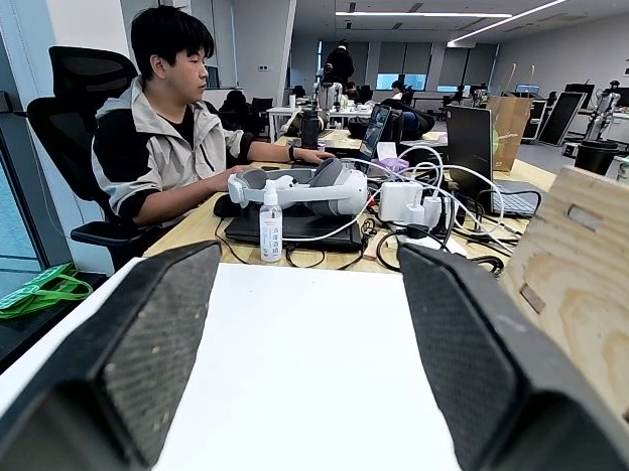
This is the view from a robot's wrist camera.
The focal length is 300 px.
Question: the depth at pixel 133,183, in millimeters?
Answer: 881 millimeters.

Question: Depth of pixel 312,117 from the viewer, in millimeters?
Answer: 1365 millimeters.

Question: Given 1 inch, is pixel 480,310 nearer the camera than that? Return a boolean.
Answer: False

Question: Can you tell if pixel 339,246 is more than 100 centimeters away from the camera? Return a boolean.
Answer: False

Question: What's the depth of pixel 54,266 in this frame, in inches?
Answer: 62.6 inches.

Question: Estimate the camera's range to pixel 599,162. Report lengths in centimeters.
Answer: 85.6 centimeters.

